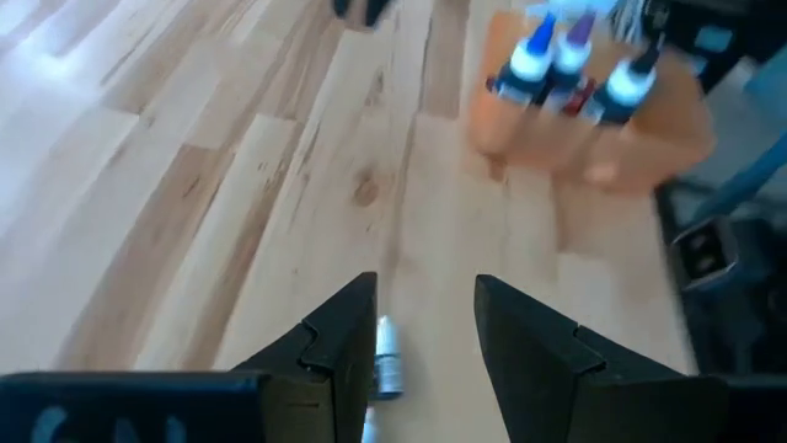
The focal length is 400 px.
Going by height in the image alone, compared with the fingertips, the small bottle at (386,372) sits lower.
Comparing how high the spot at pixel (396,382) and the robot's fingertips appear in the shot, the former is lower.
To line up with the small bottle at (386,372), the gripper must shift left.
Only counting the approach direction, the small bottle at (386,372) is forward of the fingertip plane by 9.1 centimetres.
